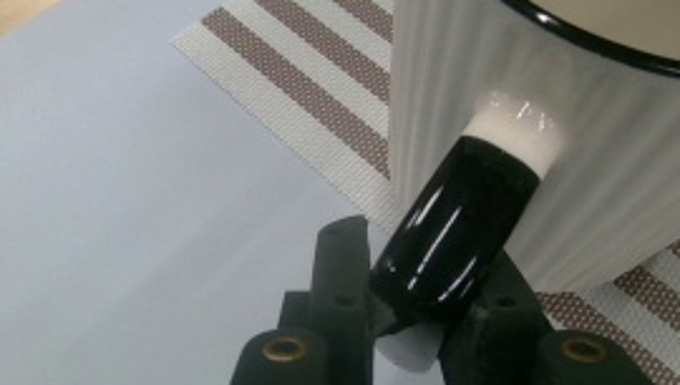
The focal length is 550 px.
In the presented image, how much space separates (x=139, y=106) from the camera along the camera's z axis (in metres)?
0.206

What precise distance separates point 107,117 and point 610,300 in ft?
0.605

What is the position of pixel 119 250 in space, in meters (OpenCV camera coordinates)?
(-0.072, 0.019, 0.179)

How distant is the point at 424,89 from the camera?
0.317 ft

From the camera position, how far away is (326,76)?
0.211m

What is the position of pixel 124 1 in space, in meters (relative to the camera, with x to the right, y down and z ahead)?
(-0.088, -0.078, 0.231)

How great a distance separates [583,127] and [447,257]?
0.027 m

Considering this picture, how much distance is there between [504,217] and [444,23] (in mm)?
28

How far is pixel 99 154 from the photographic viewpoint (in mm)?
196

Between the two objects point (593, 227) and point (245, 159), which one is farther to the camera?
point (245, 159)

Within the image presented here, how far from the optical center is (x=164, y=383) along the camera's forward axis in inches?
6.23

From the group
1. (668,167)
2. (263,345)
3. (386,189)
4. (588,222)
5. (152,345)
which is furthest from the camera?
(386,189)

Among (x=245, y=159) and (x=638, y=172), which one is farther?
(x=245, y=159)

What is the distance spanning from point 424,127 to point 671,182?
0.158 feet

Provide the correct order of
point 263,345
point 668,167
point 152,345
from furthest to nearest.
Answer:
point 152,345 → point 668,167 → point 263,345

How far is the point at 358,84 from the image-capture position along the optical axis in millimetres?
209

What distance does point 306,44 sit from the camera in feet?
0.716

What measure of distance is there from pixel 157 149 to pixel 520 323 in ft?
0.513

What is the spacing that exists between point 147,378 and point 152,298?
2.5cm

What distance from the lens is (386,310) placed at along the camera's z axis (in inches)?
3.04

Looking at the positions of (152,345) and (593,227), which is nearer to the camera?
(593,227)

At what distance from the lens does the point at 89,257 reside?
0.177m

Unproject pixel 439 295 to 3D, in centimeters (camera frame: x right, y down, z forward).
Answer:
(1.3, 1.4, 7.2)
